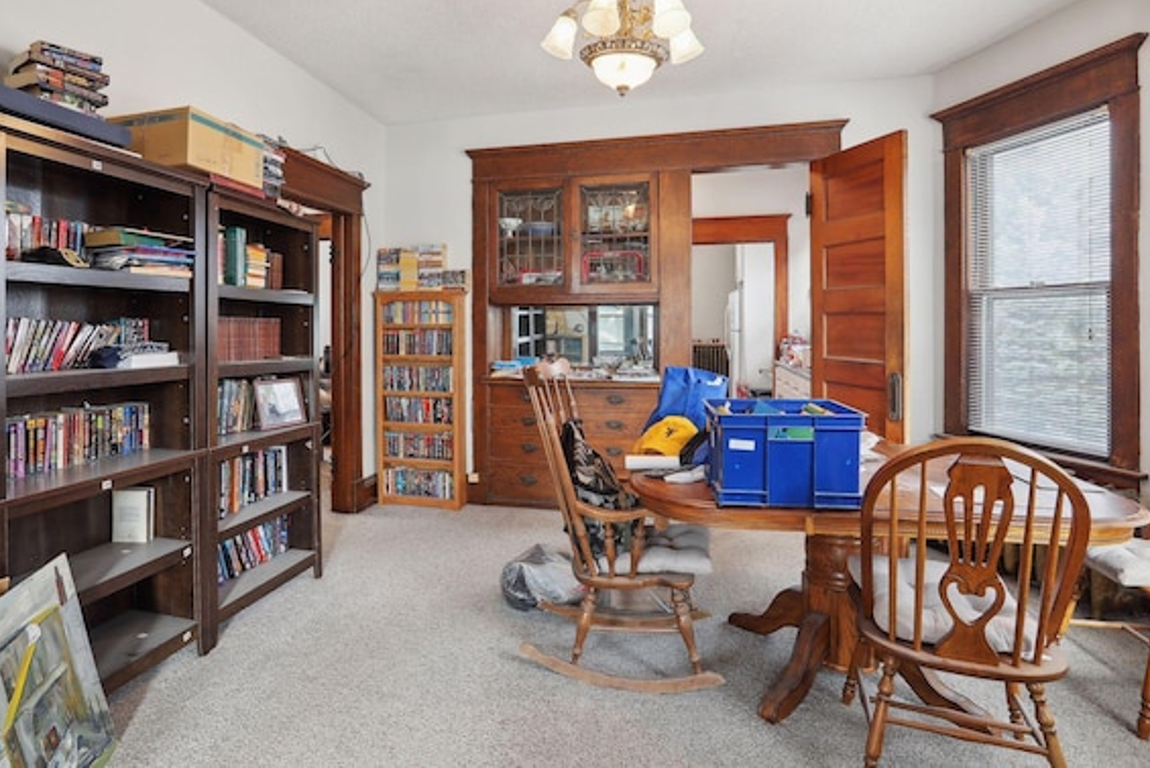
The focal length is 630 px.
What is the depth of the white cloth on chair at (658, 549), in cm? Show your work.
Edge pixels: (617, 547), (710, 550)
Actual size ≈ 31.6 cm
Size in the image = sqrt((710 - 617)^2 + (550 - 547)^2) = 93 px
Depth = focal length * actual size / size in the image = 630 * 31.6 / 93 = 214.1 cm
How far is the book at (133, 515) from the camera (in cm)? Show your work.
Edge pixels: (133, 487), (133, 543)
Actual size ≈ 20.7 cm
Size in the image = 543 - 487 = 56 px
Depth = focal length * actual size / size in the image = 630 * 20.7 / 56 = 232.9 cm
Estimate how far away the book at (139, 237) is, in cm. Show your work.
Edge pixels: (85, 237), (192, 238)
Actual size ≈ 35.5 cm
Size in the image = sqrt((192 - 85)^2 + (238 - 237)^2) = 107 px
Depth = focal length * actual size / size in the image = 630 * 35.5 / 107 = 209.0 cm
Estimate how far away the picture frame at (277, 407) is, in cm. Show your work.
Edge pixels: (255, 403), (303, 403)
Actual size ≈ 21.9 cm
Size in the image = 303 - 255 = 48 px
Depth = focal length * actual size / size in the image = 630 * 21.9 / 48 = 287.4 cm
